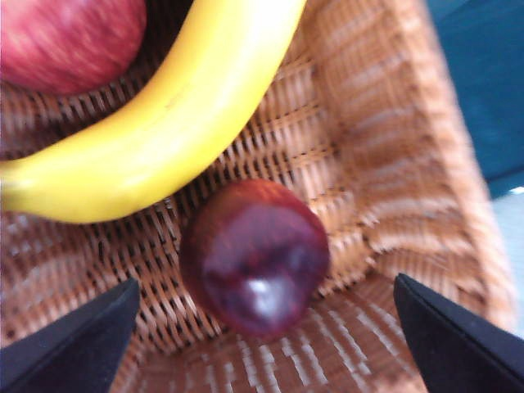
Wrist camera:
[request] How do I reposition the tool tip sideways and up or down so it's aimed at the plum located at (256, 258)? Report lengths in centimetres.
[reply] 0.5 left and 0.5 up
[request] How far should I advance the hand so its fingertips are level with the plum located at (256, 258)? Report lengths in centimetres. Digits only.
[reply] 1.0
